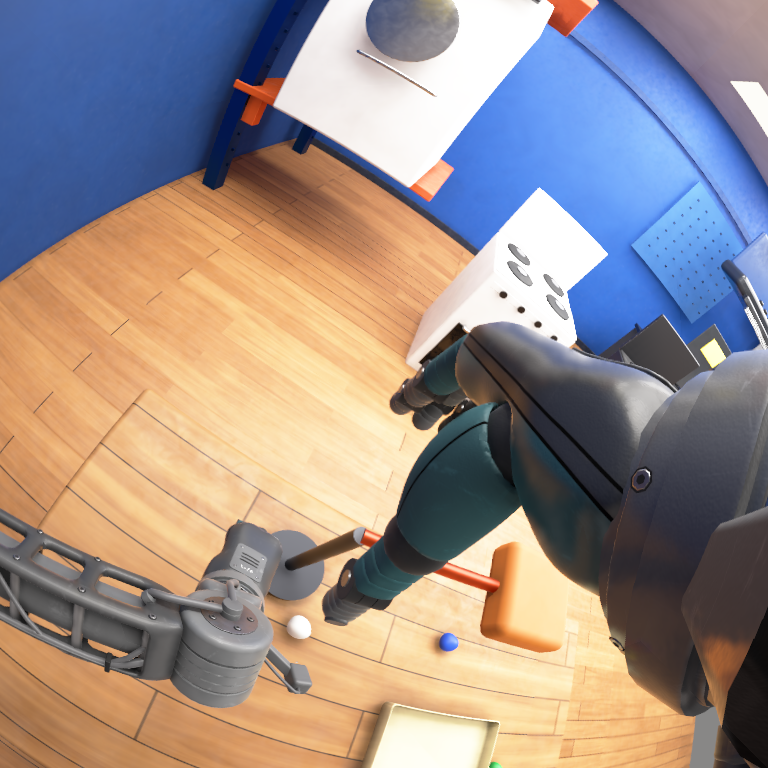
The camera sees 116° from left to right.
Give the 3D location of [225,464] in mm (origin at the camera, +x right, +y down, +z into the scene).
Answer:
(-283, 144, 630)

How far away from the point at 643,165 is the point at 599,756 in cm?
499.9

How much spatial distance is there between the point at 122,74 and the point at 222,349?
1532mm

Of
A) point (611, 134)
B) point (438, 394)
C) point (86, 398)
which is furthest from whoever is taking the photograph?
point (611, 134)

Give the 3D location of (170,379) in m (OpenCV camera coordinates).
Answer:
(-0.944, -0.020, 1.502)

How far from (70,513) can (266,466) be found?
1126 mm

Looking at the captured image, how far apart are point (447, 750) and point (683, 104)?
467.4cm

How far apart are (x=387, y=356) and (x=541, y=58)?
3187mm

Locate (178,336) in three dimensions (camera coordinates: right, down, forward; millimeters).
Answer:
(-983, -227, 1630)

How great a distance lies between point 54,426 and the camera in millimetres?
1099

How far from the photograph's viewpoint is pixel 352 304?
2.421m

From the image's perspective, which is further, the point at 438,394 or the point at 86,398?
the point at 86,398

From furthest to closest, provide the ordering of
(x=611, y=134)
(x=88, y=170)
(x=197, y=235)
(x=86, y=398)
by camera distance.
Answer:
(x=611, y=134) > (x=197, y=235) > (x=88, y=170) > (x=86, y=398)

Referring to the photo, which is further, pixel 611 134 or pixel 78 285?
pixel 611 134

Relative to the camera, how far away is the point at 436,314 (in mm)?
2370

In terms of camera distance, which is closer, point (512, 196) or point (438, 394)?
point (438, 394)

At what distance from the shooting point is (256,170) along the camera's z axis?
275.1cm

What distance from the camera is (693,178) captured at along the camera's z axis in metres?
2.563

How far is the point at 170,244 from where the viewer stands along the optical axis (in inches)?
73.97

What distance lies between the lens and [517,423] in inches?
3.08

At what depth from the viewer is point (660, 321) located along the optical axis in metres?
2.142

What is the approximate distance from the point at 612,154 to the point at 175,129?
147.80 inches

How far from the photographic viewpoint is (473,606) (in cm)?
72.4
